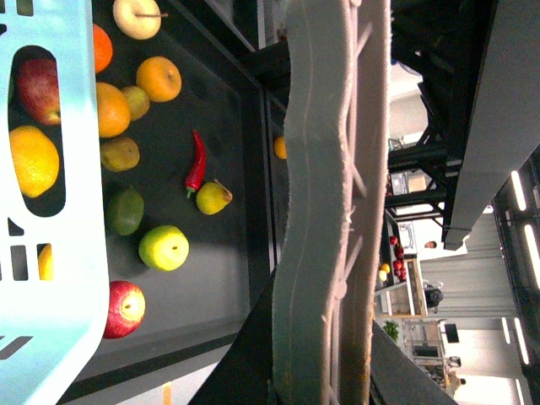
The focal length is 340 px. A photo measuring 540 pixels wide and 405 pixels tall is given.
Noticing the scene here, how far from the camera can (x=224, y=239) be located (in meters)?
0.819

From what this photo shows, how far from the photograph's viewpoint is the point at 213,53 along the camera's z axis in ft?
2.732

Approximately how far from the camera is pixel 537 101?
0.392 metres

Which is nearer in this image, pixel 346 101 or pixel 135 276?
pixel 346 101

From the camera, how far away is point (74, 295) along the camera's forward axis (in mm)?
216

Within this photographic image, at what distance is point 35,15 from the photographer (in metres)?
0.209

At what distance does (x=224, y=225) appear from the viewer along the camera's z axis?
2.726ft

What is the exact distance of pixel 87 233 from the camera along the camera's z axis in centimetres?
21.5

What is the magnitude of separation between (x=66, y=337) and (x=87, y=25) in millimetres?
191

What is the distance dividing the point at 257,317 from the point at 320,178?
0.035 metres

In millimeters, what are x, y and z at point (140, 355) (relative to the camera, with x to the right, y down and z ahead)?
(-211, 244, 544)

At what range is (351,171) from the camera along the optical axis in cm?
6.2

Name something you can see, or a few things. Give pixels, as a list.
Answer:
- handle (328, 211)

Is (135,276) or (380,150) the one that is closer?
(380,150)

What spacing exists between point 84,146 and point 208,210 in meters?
0.534

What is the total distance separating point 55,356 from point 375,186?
0.665 ft

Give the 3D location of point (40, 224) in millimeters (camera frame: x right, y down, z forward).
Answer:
(-149, 12, 216)

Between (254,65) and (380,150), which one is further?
(254,65)
